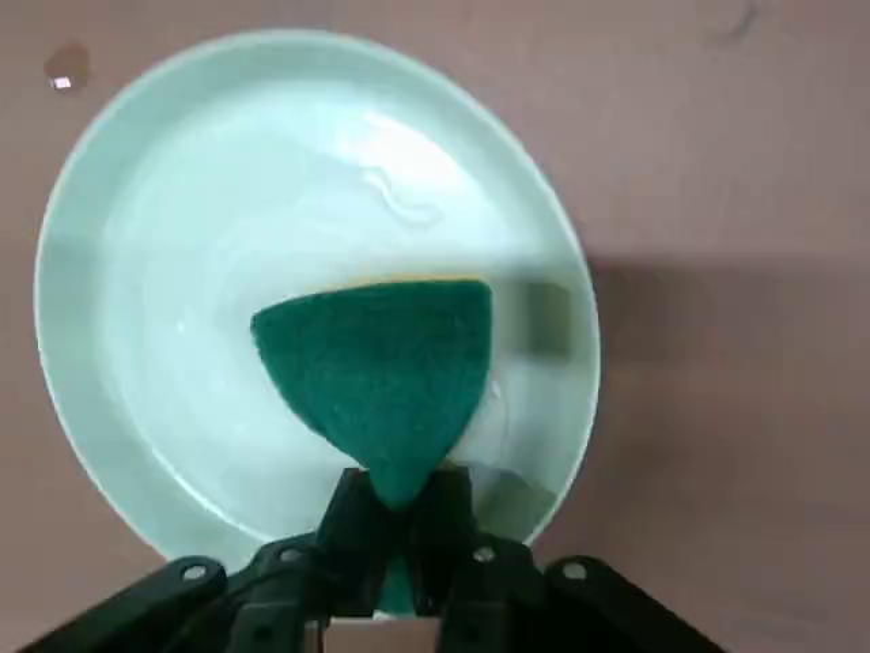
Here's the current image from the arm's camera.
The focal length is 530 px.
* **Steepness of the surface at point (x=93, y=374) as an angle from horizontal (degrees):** 26°
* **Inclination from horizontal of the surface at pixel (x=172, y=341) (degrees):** 4°
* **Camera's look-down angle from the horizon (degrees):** 74°
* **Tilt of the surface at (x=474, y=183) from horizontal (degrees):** 23°
